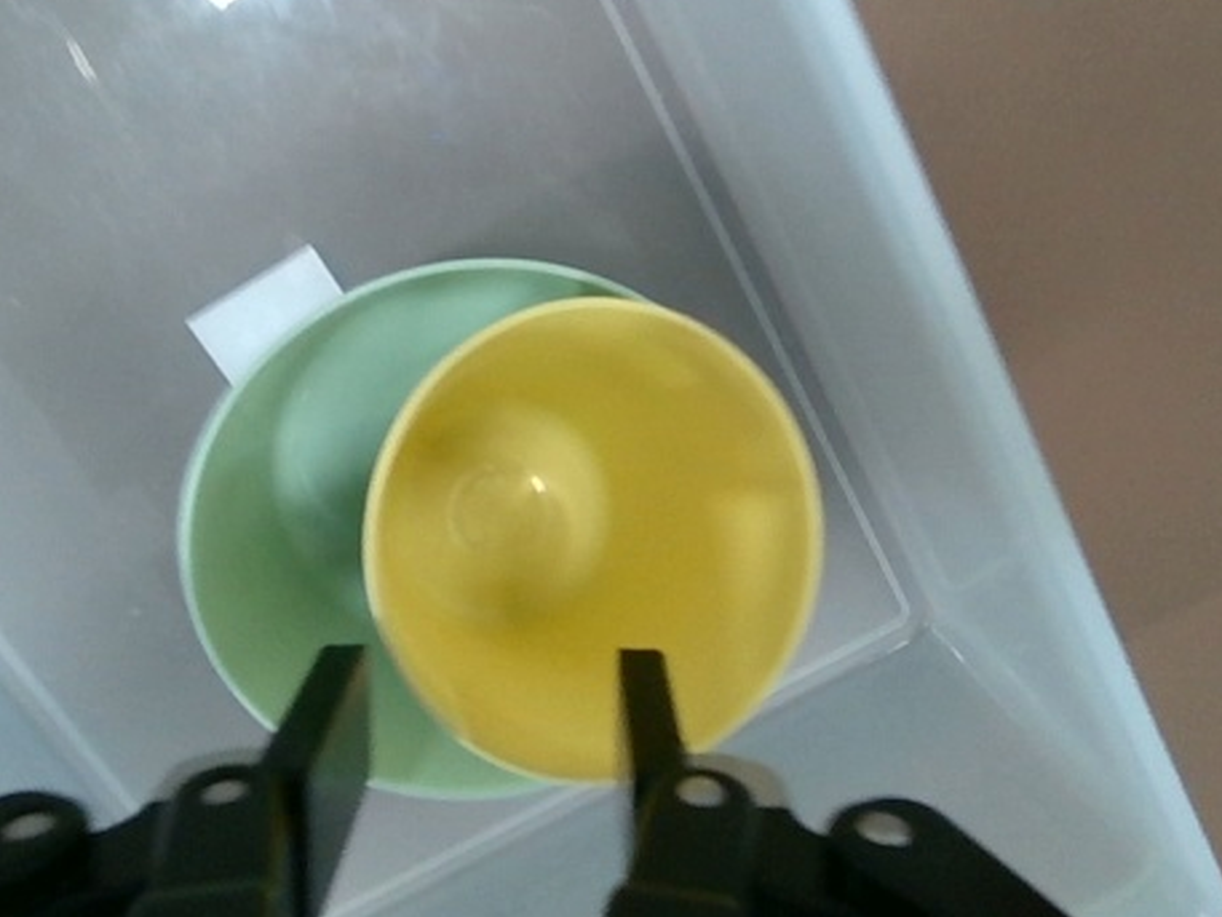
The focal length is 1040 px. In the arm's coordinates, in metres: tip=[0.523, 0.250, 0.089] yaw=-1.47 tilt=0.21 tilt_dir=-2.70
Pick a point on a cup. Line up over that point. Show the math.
Cup: pixel (589, 538)
Where the gripper would land: (487, 496)
Gap right in the image ≈ 0.023 m
Gap up in the image ≈ -0.009 m
Image right, in the arm's axes = (cos(yaw), sin(yaw)) = (cos(-1.47), sin(-1.47)) = (0.101, -0.995)
Image up, in the arm's axes = (-sin(yaw), cos(yaw)) = (0.995, 0.101)
Move = gap right * image right + gap up * image up = 0.023 * (0.101, -0.995) + (-0.009) * (0.995, 0.101) = (-0.007, -0.024) m
New position = tip + move = (0.523, 0.250) + (-0.007, -0.024) = (0.516, 0.226) m
Length of the move = sqrt((-0.007)^2 + (-0.024)^2) = 0.025 m
Lined up already (within 0.02 m)? 0.025 >= 0.02, so no
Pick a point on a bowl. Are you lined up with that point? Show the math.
Bowl: pixel (268, 517)
Where the gripper would land: (487, 496)
Gap right in the image ≈ -0.051 m
Gap up in the image ≈ -0.007 m
Image right, in the arm's axes = (cos(yaw), sin(yaw)) = (cos(-1.47), sin(-1.47)) = (0.101, -0.995)
Image up, in the arm's axes = (-sin(yaw), cos(yaw)) = (0.995, 0.101)
Move = gap right * image right + gap up * image up = -0.051 * (0.101, -0.995) + (-0.007) * (0.995, 0.101) = (-0.012, 0.050) m
New position = tip + move = (0.523, 0.250) + (-0.012, 0.050) = (0.511, 0.300) m
Length of the move = sqrt((-0.012)^2 + 0.050^2) = 0.051 m
Lined up (within 0.02 m)? 0.051 >= 0.02, so no
